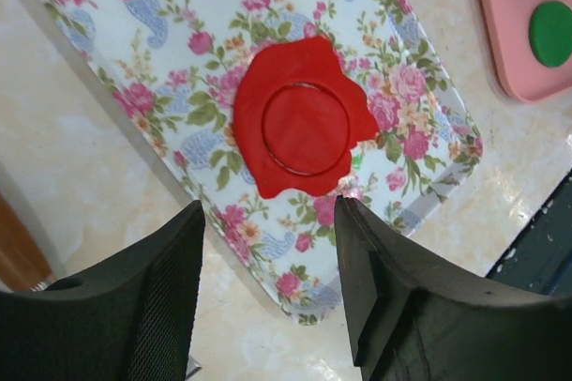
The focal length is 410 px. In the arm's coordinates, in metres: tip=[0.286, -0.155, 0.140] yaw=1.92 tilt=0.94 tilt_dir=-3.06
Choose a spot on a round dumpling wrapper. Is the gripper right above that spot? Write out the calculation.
Round dumpling wrapper: pixel (306, 128)
Spot straight below the gripper: (212, 189)
Error right in the picture ≈ 0.065 m
Error up in the picture ≈ 0.041 m
Picture right, in the arm's axes = (cos(yaw), sin(yaw)) = (cos(1.92), sin(1.92)) = (-0.342, 0.940)
Picture up, in the arm's axes = (-sin(yaw), cos(yaw)) = (-0.940, -0.342)
Move = error right × picture right + error up × picture up = 0.065 × (-0.342, 0.940) + 0.041 × (-0.940, -0.342) = (-0.061, 0.047) m
Goal = tip + move = (0.286, -0.155) + (-0.061, 0.047) = (0.225, -0.108) m
Distance to move = √((-0.061)² + 0.047²) = 0.077 m
Lined up (within 0.02 m)? 0.077 ≥ 0.02, so no
